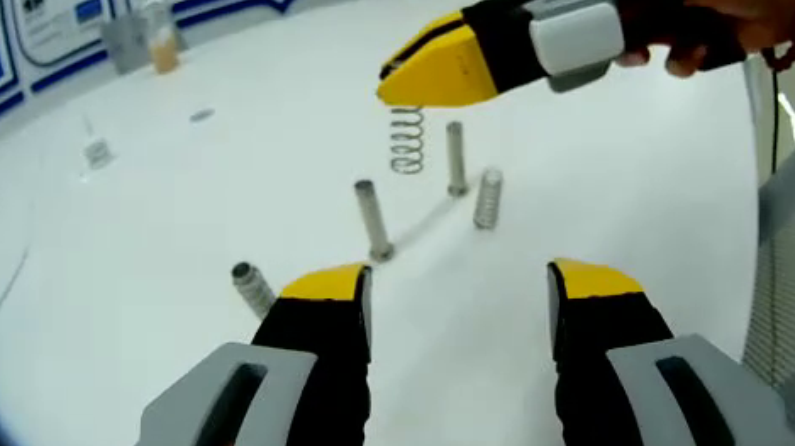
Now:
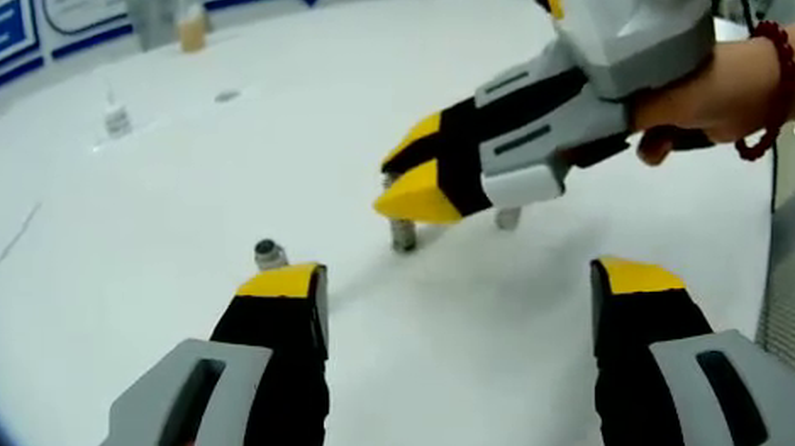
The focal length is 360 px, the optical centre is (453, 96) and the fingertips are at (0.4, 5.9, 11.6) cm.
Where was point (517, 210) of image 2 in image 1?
[495, 207]
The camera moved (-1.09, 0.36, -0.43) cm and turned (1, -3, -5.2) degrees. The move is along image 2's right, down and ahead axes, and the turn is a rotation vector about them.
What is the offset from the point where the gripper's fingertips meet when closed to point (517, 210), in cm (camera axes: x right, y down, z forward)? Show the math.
Same point in image 1: (495, 207)
Lens distortion: too large to triangulate
Depth by eye: about 23.9 cm
Right of the camera: about 4.5 cm
Down from the camera: about 7.9 cm
Offset = (right, down, depth) - fingertips = (4.5, 7.9, 23.9) - (0.4, 5.9, 11.6) = (4.1, 2.0, 12.3) cm
Would the fingertips close on that exact spot? no
